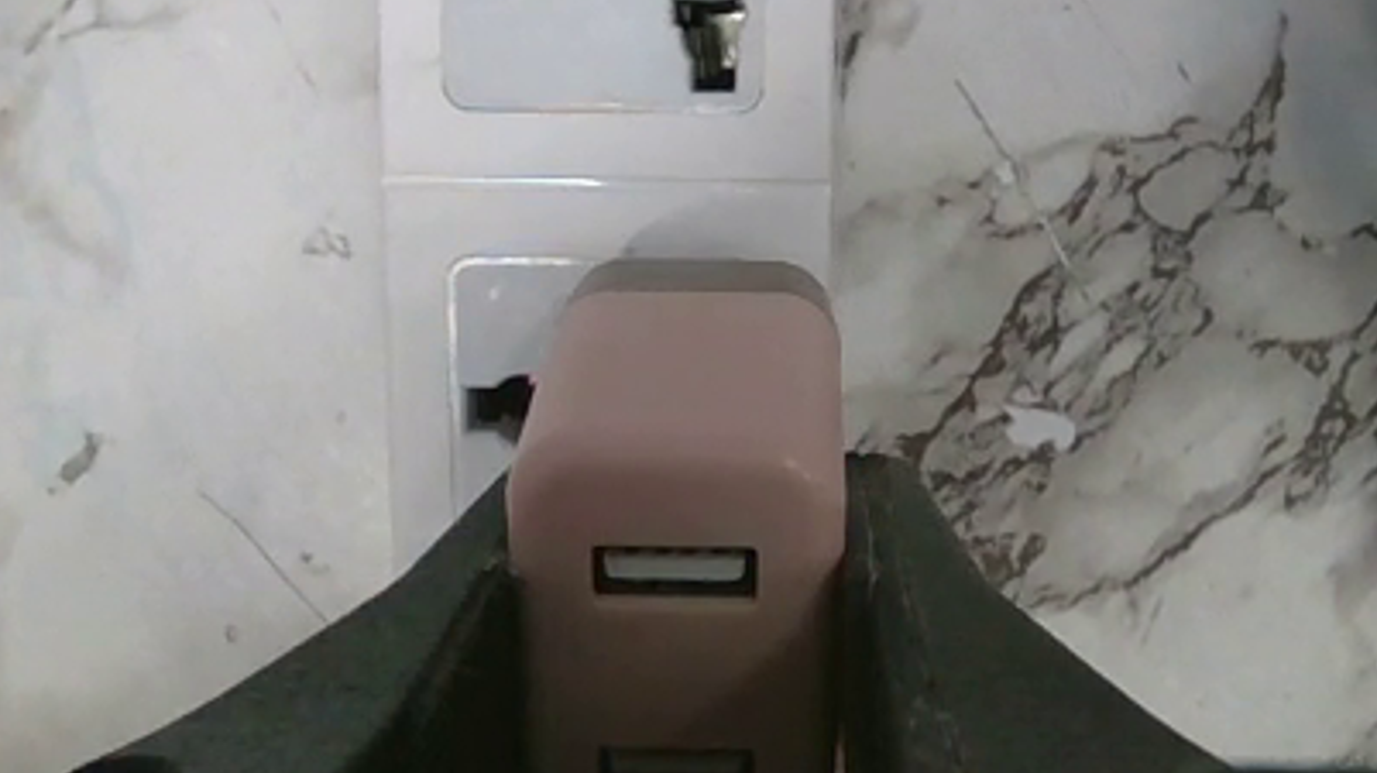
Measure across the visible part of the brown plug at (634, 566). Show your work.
True size ≈ 2.4 cm
Opposite edges: (516, 566), (836, 566)
Apparent size = 836 − 516 = 320 px
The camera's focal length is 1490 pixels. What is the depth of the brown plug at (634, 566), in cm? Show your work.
Depth = focal length × true size ÷ apparent size = 1490 × 2.4 ÷ 320 = 11.2 cm
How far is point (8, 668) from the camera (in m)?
0.204
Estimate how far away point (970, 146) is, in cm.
18.5
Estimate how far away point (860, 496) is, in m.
0.129
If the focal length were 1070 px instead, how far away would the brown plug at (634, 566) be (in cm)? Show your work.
Depth = focal length × true size ÷ apparent size = 1070 × 2.4 ÷ 320 = 8.0 cm
